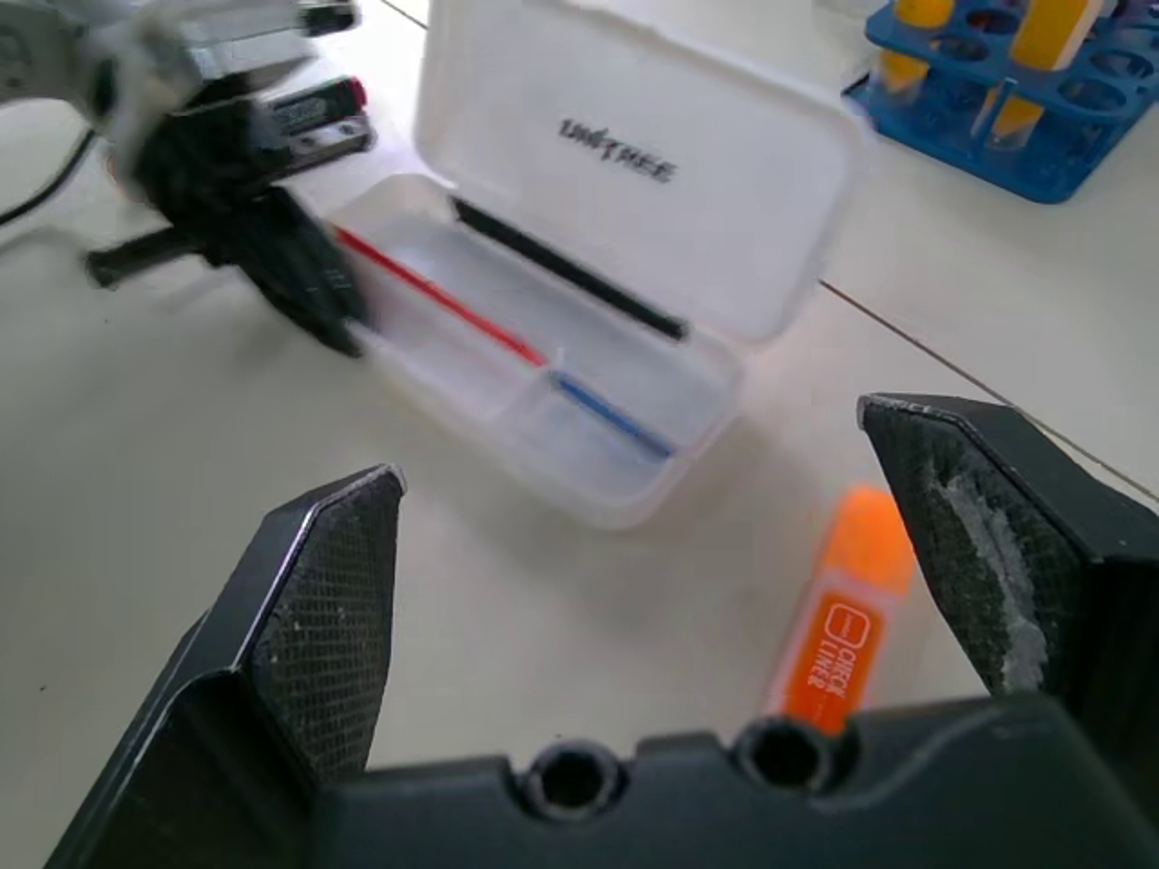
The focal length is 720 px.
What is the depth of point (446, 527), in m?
0.243
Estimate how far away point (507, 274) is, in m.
0.319
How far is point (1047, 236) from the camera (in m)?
0.378
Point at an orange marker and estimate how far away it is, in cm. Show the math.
Pixel: (866, 565)
Opposite edges: (807, 595), (888, 626)
Apparent size = √((888 - 807)² + (626 - 595)²) = 87 px
Physical size ≈ 2.7 cm
Distance from the camera = focal length × physical size / apparent size = 720 × 2.7 / 87 = 22.3 cm
